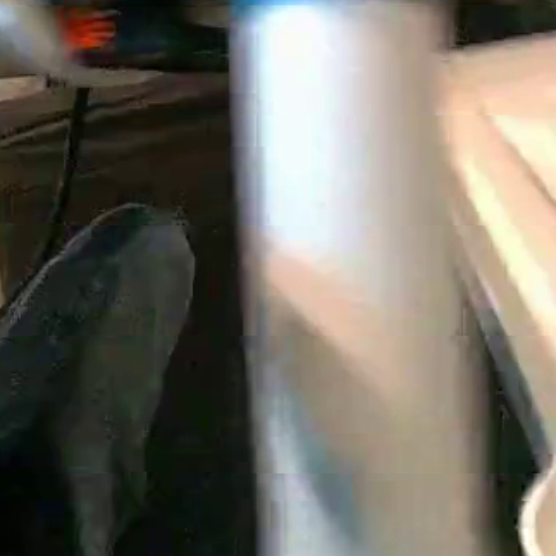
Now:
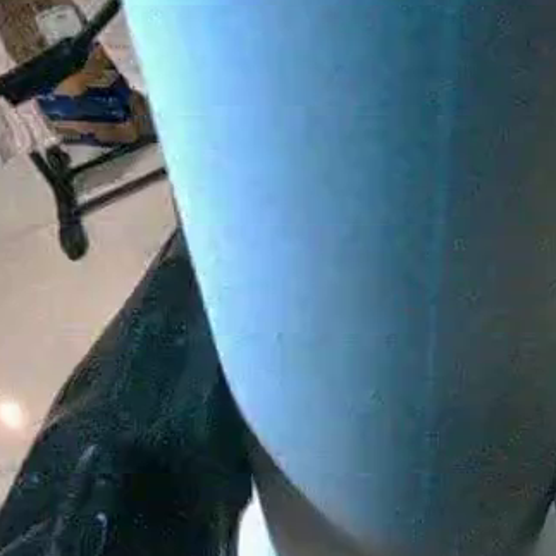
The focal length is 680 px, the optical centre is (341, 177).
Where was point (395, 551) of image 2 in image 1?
out of view
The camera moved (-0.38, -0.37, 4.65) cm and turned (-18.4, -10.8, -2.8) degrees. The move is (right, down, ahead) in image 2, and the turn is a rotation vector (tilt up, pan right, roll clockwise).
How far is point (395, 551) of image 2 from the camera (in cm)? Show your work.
In image 1: out of view, so can't triangulate
Depth: about 7.4 cm
